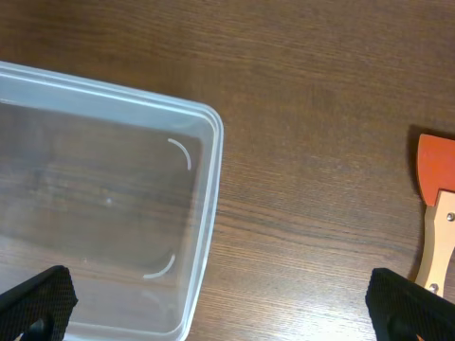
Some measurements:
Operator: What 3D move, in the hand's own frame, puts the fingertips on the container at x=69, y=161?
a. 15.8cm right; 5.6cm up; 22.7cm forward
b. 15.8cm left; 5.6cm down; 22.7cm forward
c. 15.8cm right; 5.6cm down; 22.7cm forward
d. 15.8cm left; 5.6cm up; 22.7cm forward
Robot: b
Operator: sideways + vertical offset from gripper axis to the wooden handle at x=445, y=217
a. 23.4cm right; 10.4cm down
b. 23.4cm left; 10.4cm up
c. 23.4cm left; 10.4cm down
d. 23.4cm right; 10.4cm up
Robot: a
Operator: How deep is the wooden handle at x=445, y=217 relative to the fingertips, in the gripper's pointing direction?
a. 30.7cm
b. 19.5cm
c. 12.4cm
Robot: b
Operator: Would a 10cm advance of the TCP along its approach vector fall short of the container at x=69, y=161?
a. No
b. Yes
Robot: b
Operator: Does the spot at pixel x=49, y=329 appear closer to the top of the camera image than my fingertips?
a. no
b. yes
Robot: a
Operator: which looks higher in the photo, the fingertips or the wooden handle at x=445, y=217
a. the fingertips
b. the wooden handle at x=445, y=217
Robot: b
